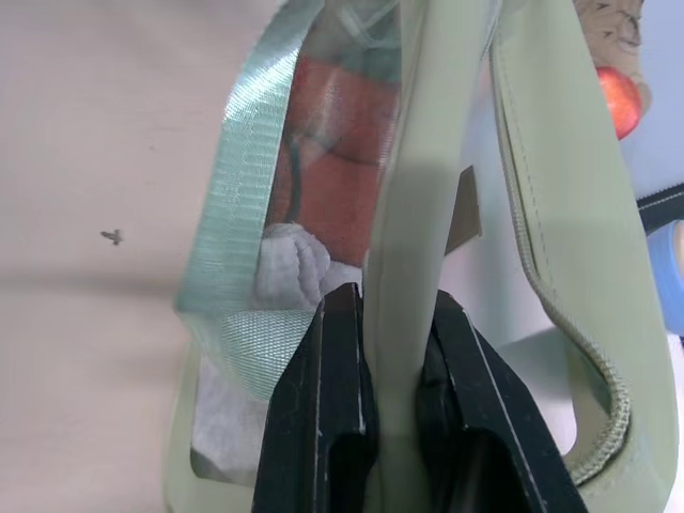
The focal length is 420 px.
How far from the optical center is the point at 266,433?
0.057 meters

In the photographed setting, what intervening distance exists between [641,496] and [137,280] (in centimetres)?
18.4

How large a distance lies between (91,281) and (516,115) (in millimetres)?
172

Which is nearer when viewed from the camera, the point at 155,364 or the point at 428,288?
the point at 428,288

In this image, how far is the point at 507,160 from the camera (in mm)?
115

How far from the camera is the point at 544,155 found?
109mm

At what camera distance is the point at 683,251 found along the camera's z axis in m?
0.393

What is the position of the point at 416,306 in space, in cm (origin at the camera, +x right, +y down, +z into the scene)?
(1.2, 0.8, 6.5)

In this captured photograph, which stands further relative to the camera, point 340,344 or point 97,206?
point 97,206

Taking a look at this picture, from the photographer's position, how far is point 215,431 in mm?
154

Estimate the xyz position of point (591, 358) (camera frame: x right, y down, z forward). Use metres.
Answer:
(0.054, 0.022, 0.088)

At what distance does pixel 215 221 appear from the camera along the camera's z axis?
0.130m

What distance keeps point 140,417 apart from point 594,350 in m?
0.164

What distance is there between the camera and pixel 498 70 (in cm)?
11.7

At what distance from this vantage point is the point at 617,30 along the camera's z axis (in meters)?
0.444

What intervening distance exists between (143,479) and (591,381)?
0.162m

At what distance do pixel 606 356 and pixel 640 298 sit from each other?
18 mm

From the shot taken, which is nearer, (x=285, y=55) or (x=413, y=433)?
(x=413, y=433)

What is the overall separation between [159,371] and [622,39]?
1.785 ft

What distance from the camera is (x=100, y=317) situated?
0.568 ft

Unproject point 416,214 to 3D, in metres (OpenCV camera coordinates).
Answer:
(0.012, -0.007, 0.065)
